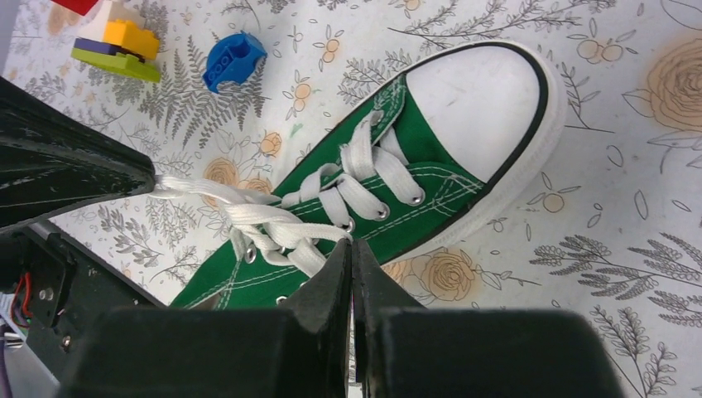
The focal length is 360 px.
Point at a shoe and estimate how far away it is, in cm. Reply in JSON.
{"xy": [427, 161], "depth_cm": 16.2}
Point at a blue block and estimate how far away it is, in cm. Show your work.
Location: (235, 55)
Opposite edges: (207, 86), (254, 38)
Span in the image = √((254 − 207)² + (86 − 38)²) = 67 px
Actual span ≈ 5.2 cm
Distance = focal length × actual span ÷ span in the image = 360 × 5.2 ÷ 67 = 27.9 cm
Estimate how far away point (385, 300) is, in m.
0.084
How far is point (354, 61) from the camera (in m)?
0.235
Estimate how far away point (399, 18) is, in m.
0.223
